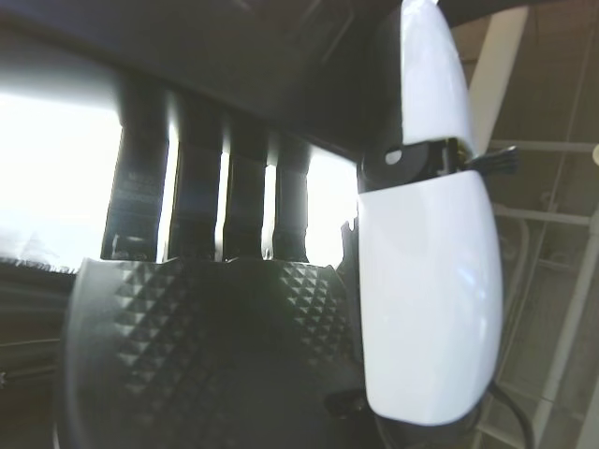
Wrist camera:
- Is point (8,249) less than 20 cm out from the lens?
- no
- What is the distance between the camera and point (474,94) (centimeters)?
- 185.5 cm
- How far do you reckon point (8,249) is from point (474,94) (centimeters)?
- 222.8 cm
